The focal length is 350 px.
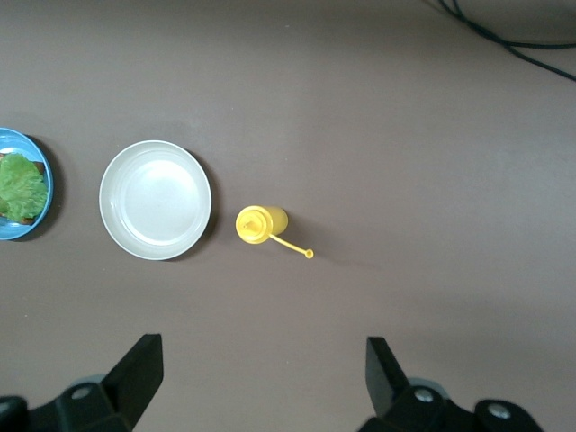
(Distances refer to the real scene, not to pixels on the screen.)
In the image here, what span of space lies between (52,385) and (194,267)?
0.366m

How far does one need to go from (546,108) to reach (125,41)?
2.245ft

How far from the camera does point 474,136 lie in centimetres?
52.5

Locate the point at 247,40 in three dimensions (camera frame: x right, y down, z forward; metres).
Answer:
(-0.069, -0.290, 0.566)

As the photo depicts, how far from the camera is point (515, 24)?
51.0cm

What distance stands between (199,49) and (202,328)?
1.547 feet

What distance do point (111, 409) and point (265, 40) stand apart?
575mm

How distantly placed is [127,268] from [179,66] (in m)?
0.362

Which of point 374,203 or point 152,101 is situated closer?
point 374,203

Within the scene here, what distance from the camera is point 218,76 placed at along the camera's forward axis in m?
0.576

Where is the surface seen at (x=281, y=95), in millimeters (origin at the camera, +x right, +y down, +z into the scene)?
(-15, -197, 563)

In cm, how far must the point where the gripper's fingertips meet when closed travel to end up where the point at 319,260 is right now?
40.6

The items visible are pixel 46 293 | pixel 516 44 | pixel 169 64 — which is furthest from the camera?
pixel 46 293

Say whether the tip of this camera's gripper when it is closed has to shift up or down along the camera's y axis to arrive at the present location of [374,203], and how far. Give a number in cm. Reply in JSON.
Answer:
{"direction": "up", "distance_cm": 8.1}

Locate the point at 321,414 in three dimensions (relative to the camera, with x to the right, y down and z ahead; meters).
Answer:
(0.052, 0.329, 0.578)

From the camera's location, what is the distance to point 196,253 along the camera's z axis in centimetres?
59.5

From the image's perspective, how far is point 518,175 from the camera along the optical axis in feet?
1.702

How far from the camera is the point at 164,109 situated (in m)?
0.592

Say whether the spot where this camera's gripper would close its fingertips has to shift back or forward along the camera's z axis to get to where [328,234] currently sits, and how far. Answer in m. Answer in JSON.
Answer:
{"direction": "forward", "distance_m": 0.398}

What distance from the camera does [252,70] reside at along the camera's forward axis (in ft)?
1.861

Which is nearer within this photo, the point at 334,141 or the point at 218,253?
the point at 334,141

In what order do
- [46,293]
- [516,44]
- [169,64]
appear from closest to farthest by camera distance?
[516,44], [169,64], [46,293]

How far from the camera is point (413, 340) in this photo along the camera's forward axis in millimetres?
551

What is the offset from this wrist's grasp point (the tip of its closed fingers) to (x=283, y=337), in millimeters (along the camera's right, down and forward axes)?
(0, 140, 417)

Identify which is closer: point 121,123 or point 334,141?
point 334,141

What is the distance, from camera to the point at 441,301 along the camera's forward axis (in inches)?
21.36

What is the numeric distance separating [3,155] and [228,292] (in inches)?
18.80
